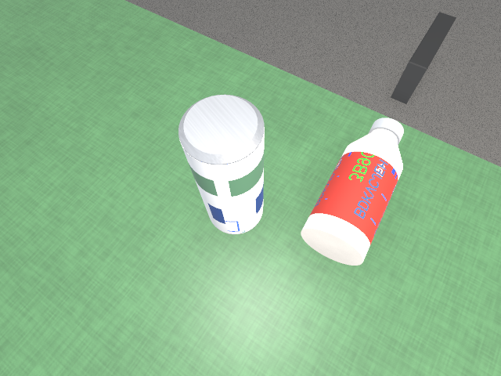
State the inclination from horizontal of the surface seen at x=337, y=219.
13°
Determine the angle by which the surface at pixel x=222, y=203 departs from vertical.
0°
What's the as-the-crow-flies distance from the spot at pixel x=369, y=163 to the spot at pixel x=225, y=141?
14 centimetres
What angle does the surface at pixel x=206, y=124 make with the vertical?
90°
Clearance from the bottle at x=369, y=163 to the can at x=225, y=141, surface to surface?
4 centimetres
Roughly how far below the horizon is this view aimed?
63°
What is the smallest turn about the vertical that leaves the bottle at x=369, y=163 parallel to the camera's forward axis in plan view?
34°
